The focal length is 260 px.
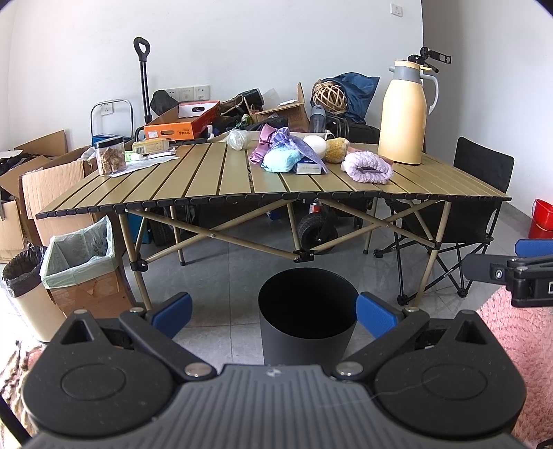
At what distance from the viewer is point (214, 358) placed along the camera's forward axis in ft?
2.212

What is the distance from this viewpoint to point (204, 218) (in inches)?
56.92

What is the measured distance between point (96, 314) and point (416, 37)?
7.295ft

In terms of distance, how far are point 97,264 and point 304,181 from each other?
1.665 feet

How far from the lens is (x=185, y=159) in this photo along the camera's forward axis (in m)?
0.663

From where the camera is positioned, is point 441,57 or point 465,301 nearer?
point 465,301

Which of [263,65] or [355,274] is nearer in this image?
[355,274]

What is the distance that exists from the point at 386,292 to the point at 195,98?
1371mm

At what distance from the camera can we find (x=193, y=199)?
415 millimetres

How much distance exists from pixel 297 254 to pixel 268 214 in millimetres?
884

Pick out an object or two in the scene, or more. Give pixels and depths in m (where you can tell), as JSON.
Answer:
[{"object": "tall yellow thermos", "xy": [403, 112], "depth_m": 0.610}, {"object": "lilac fuzzy roll", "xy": [368, 168], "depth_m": 0.480}, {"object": "clear jar", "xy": [111, 155]}, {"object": "small flat box", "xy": [309, 168], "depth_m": 0.519}, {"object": "pink rug", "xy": [518, 345]}, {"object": "lined cardboard box", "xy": [83, 266], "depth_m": 0.484}]

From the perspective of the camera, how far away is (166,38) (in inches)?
41.66

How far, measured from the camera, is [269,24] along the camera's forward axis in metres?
1.114

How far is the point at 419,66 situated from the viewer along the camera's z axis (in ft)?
1.807

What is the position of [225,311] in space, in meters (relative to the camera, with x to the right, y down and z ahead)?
(-0.169, 0.275, 0.845)

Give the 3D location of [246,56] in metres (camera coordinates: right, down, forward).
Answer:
(-0.159, -0.974, 1.196)

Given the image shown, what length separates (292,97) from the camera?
1.338 meters
